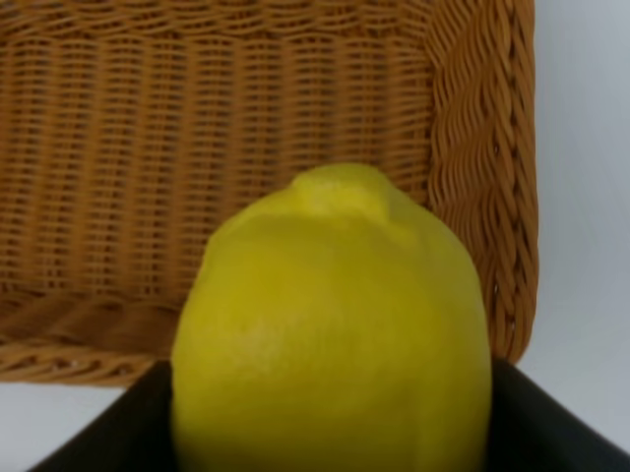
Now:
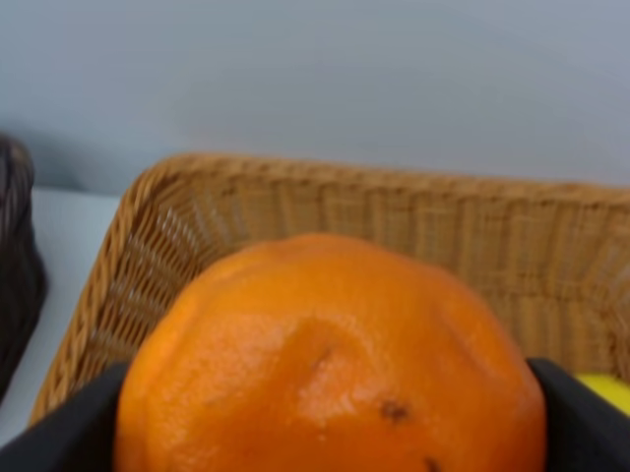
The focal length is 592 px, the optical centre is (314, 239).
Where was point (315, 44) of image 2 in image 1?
out of view
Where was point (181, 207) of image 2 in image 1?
out of view
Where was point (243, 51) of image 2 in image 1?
out of view
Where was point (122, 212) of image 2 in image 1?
out of view
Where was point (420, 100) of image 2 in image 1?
out of view
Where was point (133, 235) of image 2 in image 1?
out of view
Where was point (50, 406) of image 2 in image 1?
on the gripper
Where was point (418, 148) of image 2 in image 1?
out of view
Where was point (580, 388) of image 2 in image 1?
on the gripper
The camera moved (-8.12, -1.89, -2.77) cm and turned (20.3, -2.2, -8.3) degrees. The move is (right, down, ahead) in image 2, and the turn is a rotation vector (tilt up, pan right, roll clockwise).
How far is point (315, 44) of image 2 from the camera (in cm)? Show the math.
Same point in image 1: out of view, so can't triangulate
Depth by eye ≈ 27.4 cm
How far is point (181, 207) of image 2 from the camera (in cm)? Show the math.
Same point in image 1: out of view, so can't triangulate
Depth by eye ≈ 33.5 cm
